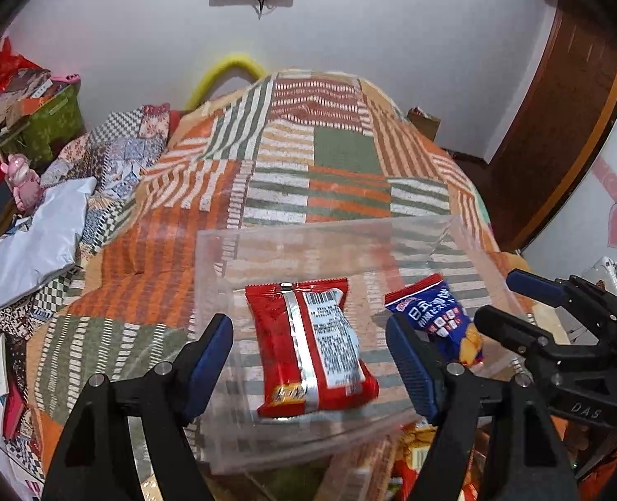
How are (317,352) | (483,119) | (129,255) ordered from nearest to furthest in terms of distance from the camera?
(317,352)
(129,255)
(483,119)

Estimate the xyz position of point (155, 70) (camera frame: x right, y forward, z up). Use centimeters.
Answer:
(-81.8, 91.0, 95.7)

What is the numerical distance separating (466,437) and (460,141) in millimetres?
2231

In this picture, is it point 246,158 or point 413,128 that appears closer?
point 246,158

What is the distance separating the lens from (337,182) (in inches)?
13.20

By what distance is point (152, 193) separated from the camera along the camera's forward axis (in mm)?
320

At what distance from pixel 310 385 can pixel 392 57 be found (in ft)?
5.284

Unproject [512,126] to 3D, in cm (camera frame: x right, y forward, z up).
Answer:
(169.7, 140.7, 104.3)

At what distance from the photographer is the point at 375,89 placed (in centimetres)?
56.2

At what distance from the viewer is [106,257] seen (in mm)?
247

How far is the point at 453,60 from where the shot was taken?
1084 millimetres

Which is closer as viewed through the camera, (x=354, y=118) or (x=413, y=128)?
(x=354, y=118)

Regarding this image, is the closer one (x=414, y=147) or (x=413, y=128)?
(x=414, y=147)

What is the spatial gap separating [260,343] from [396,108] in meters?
0.683

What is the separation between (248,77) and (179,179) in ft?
3.742

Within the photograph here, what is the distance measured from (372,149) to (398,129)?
0.405 ft

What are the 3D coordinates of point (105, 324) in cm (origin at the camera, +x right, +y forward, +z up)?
(-19.1, 17.4, -6.9)

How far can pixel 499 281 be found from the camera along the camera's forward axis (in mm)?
271

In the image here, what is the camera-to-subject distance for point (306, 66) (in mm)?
1113

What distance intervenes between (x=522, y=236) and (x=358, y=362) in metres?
1.449

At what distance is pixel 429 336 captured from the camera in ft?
0.587

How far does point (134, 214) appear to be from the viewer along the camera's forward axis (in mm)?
321

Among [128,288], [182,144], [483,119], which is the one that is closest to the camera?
[128,288]
